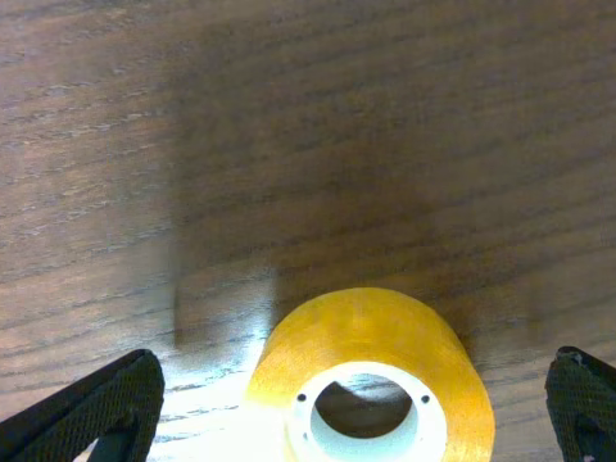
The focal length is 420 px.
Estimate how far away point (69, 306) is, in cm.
10.6
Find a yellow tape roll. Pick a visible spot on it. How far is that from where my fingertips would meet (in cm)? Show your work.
Where the fingertips would meet: pixel (348, 382), depth ≈ 9.5 cm
Yellow tape roll: pixel (362, 331), depth ≈ 8.7 cm
Ahead = object depth − fingertip depth = 8.7 − 9.5 = -0.8 cm
Right of the fingertips ≈ 0.3 cm
Down from the fingertips ≈ -1.3 cm
Total distance = √(ahead² + right² + down²) = √((-0.8)² + 0.3² + (-1.3)²) = 1.6 cm
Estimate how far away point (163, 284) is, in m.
0.104
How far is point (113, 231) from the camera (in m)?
0.102
